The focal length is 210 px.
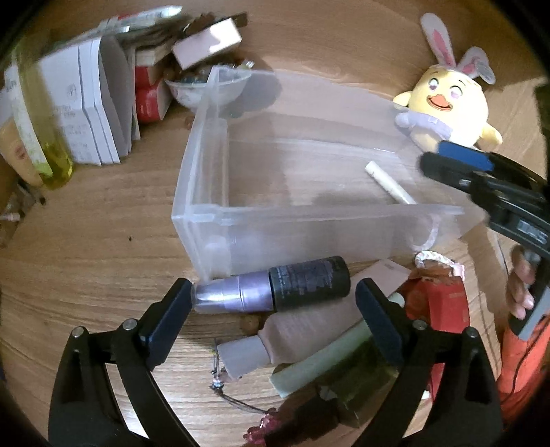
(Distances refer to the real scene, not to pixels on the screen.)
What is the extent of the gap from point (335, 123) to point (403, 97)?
227mm

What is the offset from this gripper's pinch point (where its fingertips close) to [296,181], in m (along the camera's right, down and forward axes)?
(0.020, -0.072, 0.058)

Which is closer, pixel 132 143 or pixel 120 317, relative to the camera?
pixel 120 317

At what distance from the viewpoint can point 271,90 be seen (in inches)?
6.71

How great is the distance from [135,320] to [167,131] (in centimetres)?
20.9

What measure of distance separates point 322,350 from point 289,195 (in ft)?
0.400

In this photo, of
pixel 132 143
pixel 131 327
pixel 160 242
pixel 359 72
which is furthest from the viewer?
pixel 359 72

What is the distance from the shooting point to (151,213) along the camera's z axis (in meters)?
0.146

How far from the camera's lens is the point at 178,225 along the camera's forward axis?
0.211 ft

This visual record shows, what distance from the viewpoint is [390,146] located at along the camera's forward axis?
247 mm

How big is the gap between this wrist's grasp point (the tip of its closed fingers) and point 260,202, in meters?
0.064

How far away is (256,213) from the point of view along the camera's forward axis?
0.231 feet

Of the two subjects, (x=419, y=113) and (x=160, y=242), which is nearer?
(x=160, y=242)

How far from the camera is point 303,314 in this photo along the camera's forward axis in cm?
11.5

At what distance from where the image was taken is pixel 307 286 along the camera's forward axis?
0.109 m

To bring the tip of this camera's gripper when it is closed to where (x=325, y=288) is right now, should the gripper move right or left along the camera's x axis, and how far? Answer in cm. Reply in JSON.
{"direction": "right", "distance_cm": 2.7}

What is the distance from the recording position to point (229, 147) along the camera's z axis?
198mm

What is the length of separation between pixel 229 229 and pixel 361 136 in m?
0.228

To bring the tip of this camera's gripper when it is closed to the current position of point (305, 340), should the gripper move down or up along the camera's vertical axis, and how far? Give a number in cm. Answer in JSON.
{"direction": "down", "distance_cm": 3.2}

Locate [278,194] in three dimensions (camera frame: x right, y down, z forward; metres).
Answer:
(0.003, -0.024, 0.176)

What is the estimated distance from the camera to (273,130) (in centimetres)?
21.5

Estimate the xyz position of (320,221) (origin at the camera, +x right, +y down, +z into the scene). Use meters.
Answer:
(0.017, 0.000, 0.079)

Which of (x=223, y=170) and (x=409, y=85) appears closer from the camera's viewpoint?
(x=223, y=170)

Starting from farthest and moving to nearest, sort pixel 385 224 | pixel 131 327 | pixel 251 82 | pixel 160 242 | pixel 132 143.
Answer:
1. pixel 132 143
2. pixel 251 82
3. pixel 160 242
4. pixel 385 224
5. pixel 131 327

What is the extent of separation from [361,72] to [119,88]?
350 millimetres

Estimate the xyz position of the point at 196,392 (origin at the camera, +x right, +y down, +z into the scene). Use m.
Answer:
(-0.046, 0.099, 0.086)
